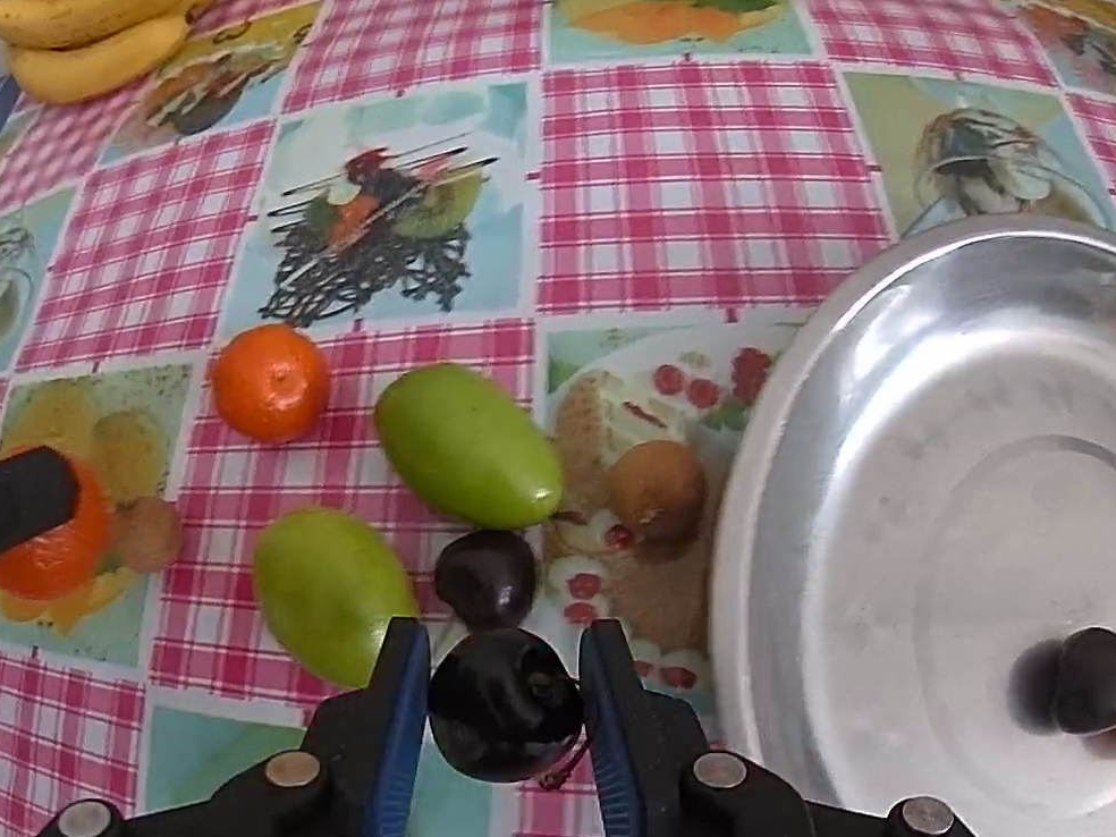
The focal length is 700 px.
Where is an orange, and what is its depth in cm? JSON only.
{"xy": [271, 379], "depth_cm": 19.8}
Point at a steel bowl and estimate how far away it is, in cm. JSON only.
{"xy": [1015, 440], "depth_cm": 16.8}
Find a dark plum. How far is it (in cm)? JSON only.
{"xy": [505, 707], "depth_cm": 11.1}
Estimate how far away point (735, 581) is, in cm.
14.5
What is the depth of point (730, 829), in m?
0.069
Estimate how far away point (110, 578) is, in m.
0.218
